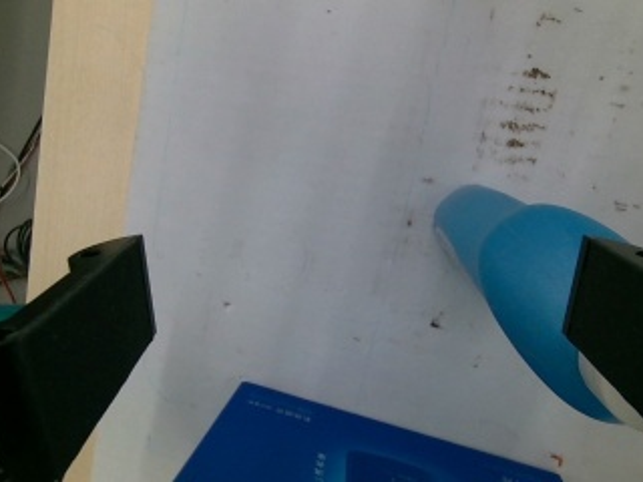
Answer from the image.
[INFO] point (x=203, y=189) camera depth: 321 mm.
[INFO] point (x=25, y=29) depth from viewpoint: 1013 mm.
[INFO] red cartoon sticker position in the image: Not in this picture.
